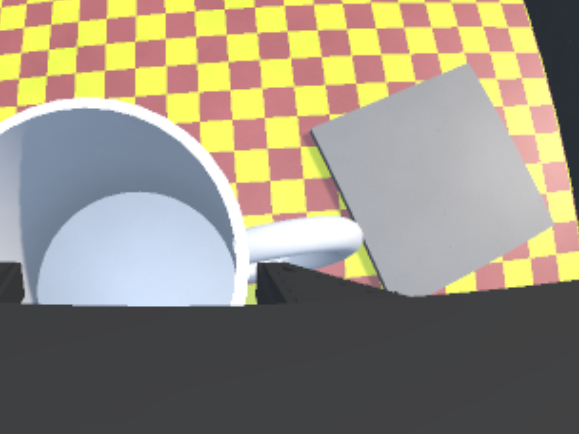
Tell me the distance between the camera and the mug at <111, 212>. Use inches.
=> 8.8 inches.
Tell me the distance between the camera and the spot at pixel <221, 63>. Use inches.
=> 9.6 inches.
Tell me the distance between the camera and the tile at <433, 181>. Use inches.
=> 9.3 inches.
